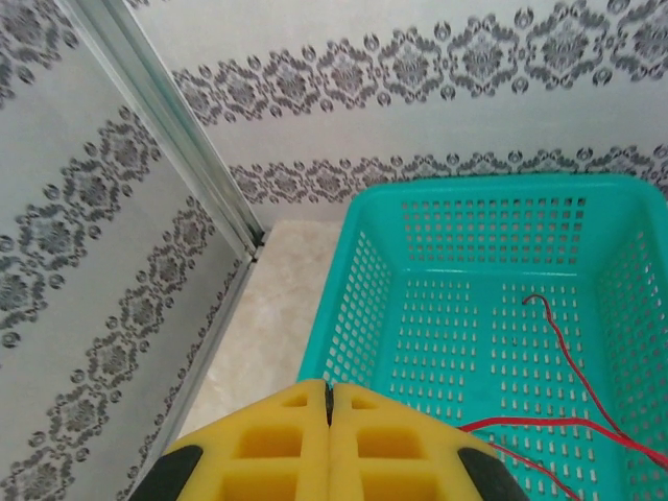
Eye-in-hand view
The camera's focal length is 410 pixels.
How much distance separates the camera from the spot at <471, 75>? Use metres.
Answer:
Roughly 0.353 metres from the viewpoint.
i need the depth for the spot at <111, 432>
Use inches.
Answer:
The camera is 17.1 inches from the spot at <111, 432>.
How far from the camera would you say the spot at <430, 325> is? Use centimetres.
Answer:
Roughly 42.2 centimetres.
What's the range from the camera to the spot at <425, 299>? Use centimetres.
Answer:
Approximately 44.3 centimetres.
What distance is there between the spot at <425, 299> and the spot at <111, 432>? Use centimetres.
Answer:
approx 36.5 centimetres
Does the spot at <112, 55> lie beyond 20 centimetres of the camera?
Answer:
Yes.
